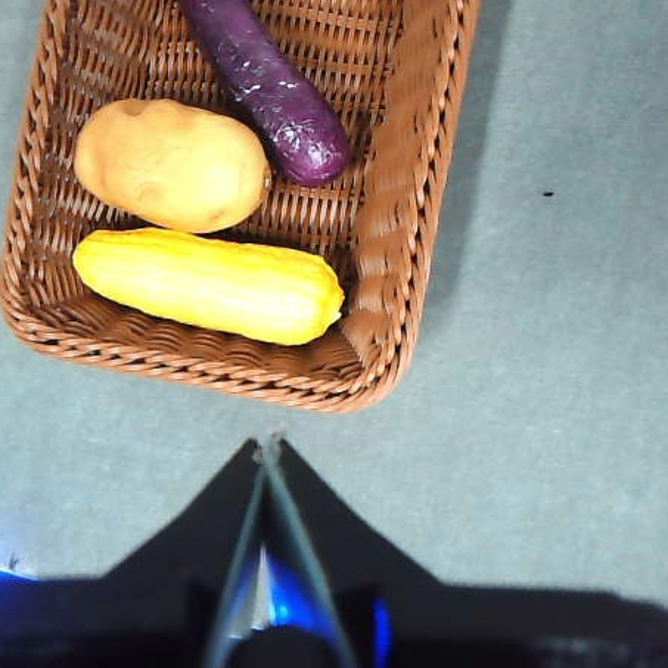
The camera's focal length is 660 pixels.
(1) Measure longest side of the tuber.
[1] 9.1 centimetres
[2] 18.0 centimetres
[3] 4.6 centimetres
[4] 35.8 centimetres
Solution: [1] 9.1 centimetres
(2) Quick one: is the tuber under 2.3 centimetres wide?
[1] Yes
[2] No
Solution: [2] No
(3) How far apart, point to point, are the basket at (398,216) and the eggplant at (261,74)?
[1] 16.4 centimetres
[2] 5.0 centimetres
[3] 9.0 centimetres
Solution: [3] 9.0 centimetres
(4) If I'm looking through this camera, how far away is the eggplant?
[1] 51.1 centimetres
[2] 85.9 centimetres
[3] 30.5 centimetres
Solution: [3] 30.5 centimetres
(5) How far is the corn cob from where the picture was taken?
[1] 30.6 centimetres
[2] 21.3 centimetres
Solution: [1] 30.6 centimetres
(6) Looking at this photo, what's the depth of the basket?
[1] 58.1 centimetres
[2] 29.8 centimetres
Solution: [2] 29.8 centimetres
